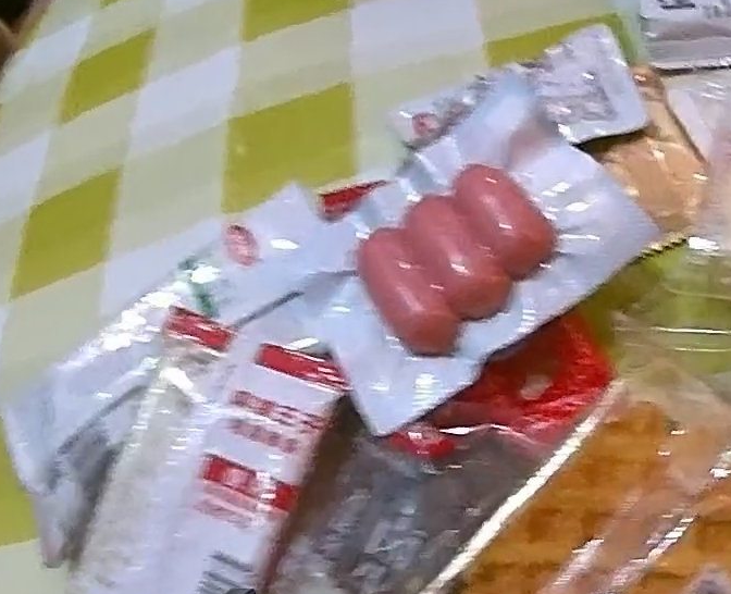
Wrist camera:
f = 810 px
[request] Looking at this photo, what's the depth of the point at (726,148)? Roughly is fine.
[reply] approximately 198 mm
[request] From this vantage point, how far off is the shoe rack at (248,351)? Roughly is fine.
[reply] I can't answer that: there isn't a shoe rack in the photo.
[request] Point to a waffle pack.
[reply] (643,586)
[request] At which pixel can you see a sausage pack, and how far away, in mm?
[reply] (469,259), 214 mm
[request] Which is nearer in depth, the point at (590,195) or the point at (64,101)?
[reply] the point at (590,195)
